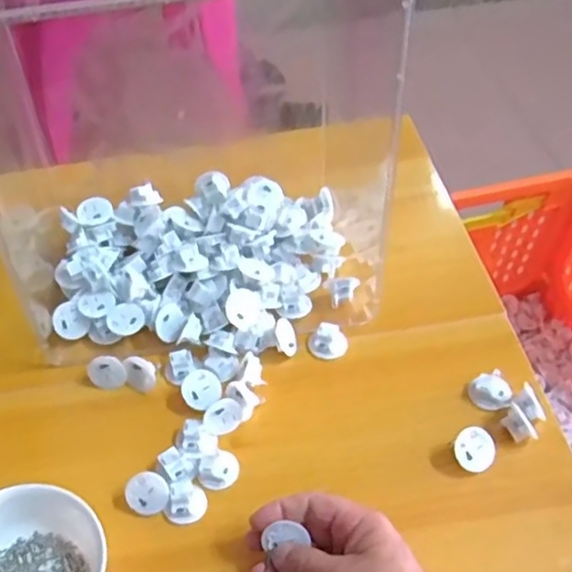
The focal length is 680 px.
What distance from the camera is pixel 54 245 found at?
61.5 cm

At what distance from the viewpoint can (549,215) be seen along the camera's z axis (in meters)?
1.11

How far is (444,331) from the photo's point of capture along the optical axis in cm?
58.8

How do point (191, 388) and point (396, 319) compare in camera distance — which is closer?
point (191, 388)

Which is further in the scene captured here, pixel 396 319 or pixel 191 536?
pixel 396 319

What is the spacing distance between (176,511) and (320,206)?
12.56 inches

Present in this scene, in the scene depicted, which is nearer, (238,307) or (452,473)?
(452,473)

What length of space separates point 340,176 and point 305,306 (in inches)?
6.32

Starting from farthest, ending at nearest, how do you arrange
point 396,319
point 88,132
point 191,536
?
point 396,319 > point 88,132 > point 191,536

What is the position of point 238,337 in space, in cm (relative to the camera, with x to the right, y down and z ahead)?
(-4.0, 4.4, 57.6)

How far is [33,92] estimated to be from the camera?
22.05 inches

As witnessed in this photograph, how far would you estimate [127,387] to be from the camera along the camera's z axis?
1.843 ft

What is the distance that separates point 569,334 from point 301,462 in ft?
2.48

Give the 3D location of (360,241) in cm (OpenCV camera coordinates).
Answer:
(7.0, -4.1, 65.9)

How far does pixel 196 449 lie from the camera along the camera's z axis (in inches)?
20.60

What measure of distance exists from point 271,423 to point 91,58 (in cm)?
32.9

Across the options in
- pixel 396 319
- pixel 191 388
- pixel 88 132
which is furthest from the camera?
pixel 396 319

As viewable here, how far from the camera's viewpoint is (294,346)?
58.6cm

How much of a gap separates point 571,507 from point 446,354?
0.15 metres

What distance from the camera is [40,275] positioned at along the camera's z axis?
0.60 m

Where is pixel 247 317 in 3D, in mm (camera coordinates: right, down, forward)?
(-33, 27, 581)

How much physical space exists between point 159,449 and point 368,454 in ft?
0.54

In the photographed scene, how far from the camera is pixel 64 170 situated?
60.7 cm
